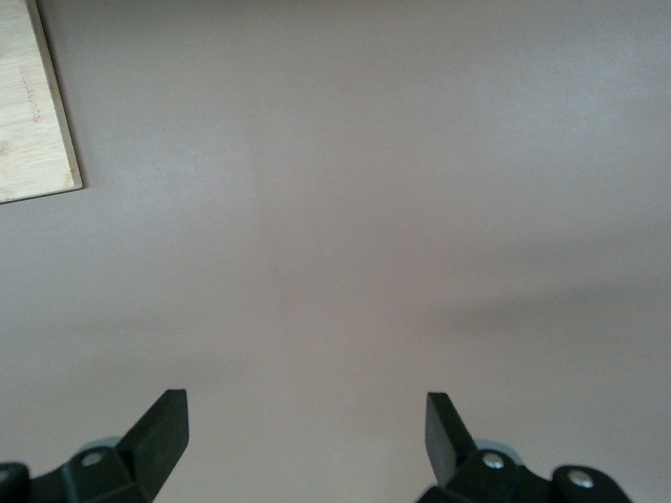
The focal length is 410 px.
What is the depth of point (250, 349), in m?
0.557
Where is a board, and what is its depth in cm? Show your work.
Pixel: (38, 162)
Endpoints: (40, 23), (40, 195)
Apparent span = 195 − 23 = 172 px
Real span ≈ 21.1 cm
Depth = focal length × real span / apparent span = 410 × 21.1 / 172 = 50.3 cm
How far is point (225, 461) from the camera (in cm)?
58.5
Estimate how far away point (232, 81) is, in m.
0.503
